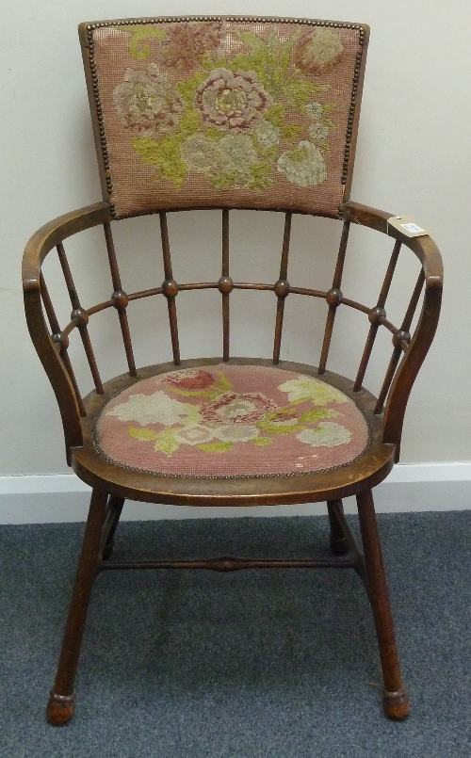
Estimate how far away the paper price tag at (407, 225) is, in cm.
99.0
